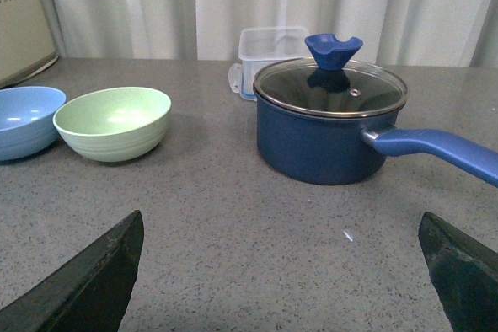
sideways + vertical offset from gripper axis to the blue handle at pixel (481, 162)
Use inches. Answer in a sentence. To center the blue handle at pixel (481, 162) on the tool axis, the gripper moves 6.2 in right and 2.3 in down.
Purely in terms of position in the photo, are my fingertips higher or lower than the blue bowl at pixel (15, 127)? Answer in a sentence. In the photo, the fingertips appear lower than the blue bowl at pixel (15, 127).
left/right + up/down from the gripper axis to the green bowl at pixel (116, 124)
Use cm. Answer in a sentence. In the gripper frame, pointing the fingers straight at the green bowl at pixel (116, 124) calls for a shift of 18.8 cm left and 13.6 cm down.
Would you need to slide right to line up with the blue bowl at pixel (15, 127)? no
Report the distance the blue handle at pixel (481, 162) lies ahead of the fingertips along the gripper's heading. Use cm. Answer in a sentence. The approach-axis offset between the TCP and the blue handle at pixel (481, 162) is 12.2 cm.
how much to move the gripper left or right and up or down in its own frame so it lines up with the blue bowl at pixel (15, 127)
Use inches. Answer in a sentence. The in-plane displacement from the gripper axis to the blue bowl at pixel (15, 127) amounts to 10.3 in left and 3.8 in down.
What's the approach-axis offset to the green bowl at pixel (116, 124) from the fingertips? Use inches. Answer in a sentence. The remaining forward travel before the fingers are even with the green bowl at pixel (116, 124) is 13.2 in.
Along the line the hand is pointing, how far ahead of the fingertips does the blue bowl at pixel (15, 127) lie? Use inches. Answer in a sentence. The fingertips would draw level with the blue bowl at pixel (15, 127) after a forward move of 9.7 in.
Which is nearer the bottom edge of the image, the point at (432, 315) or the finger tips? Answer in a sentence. The point at (432, 315) is nearer the bottom of the image than the finger tips.
